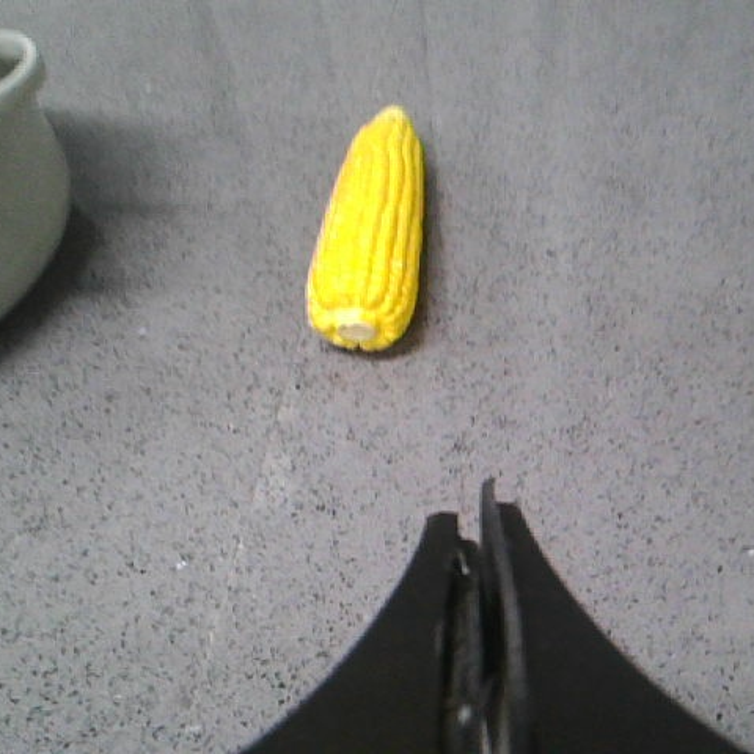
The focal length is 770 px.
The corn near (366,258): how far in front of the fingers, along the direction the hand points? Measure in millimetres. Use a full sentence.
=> The corn near (366,258) lies ahead of the gripper tips, along the gripper axis, by 245 mm.
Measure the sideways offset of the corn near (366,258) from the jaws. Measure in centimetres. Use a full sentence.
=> To line the gripper up with the corn near (366,258), it needs to move 4.8 cm left.
